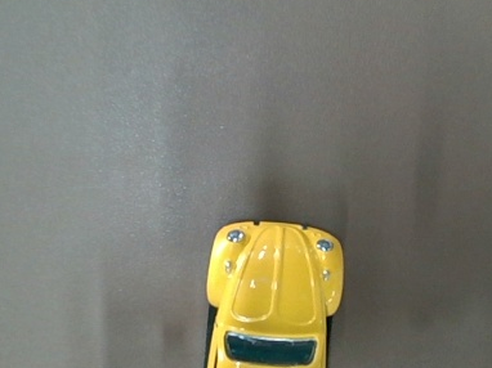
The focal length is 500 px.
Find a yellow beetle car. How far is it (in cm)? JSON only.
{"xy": [268, 360], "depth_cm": 15.5}
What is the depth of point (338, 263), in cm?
16.8
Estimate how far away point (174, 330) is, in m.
0.184
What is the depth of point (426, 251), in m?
0.188
